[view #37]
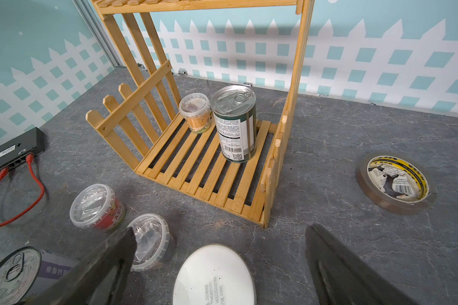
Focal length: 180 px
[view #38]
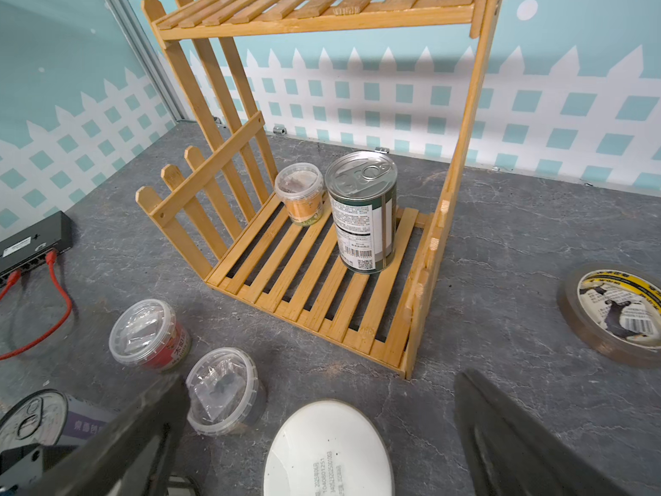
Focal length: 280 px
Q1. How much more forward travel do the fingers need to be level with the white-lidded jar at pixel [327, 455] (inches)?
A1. 1.9 inches.

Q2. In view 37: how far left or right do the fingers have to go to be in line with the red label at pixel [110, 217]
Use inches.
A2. Left 7.7 inches.

